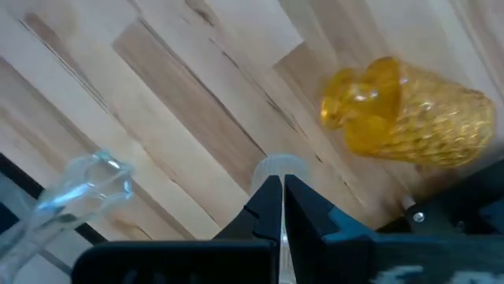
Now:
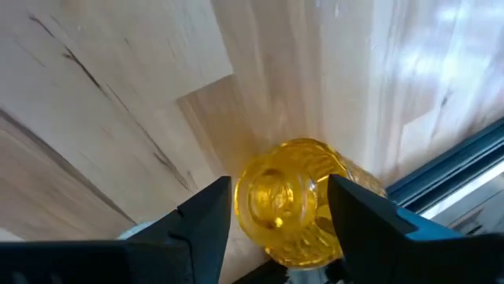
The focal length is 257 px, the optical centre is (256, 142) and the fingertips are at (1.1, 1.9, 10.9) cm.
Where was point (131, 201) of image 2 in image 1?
[262, 138]
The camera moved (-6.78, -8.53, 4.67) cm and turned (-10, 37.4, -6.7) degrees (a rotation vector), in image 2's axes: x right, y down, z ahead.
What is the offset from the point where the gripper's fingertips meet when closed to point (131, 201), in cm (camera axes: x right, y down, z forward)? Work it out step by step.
Same point in image 1: (262, 138)
Lens distortion: small
Corrected for the turn = (262, 138) rotated by (10, -37.4, 6.7) degrees = (71, 73)
Disparity in y = 73 − 201 = -128 px
Pixels from centre = 73 − 142 = -69 px
Depth = (focal length × move down − pixels from centre × move ahead) ÷ disparity = (257 × (-8.53) − (-69) × 4.67) ÷ (-128) = (-2192.21 − (-322.23)) ÷ (-128) = -1869.98 ÷ (-128) = 14.6 cm
Right of the camera = (x − centre x) × depth ÷ focal length = (131 − 256) × 14.6 ÷ 257 = -7.1 cm
Down from the camera = (y − centre y) × depth ÷ focal length = (201 − 142) × 14.6 ÷ 257 = 3.4 cm
Offset = (right, down, depth) − fingertips = (-7.1, 3.4, 14.6) − (1.1, 1.9, 10.9) = (-8.2, 1.5, 3.7) cm
If I closed now, would that point be between the fingertips? no
